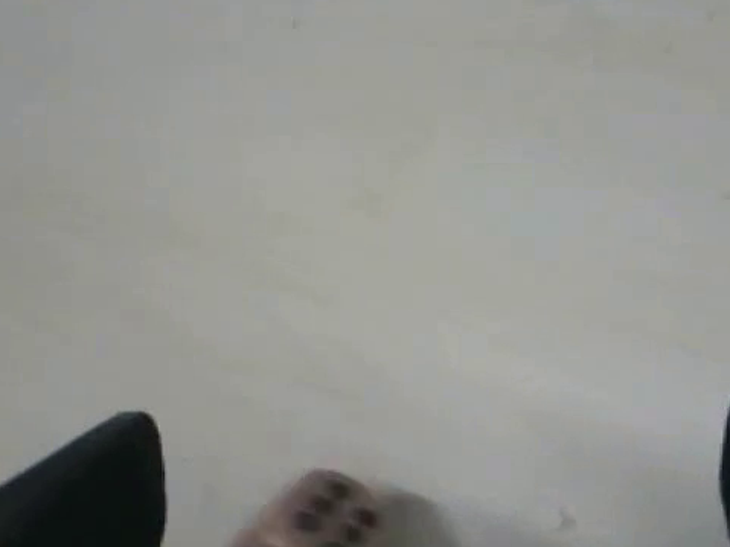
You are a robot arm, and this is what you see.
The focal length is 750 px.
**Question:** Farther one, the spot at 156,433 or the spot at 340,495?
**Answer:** spot at 340,495

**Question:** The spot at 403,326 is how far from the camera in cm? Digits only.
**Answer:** 23

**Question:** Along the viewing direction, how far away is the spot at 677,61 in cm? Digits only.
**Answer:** 22

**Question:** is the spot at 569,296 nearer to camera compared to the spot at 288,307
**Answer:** yes

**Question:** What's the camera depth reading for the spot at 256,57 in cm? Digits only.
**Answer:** 30

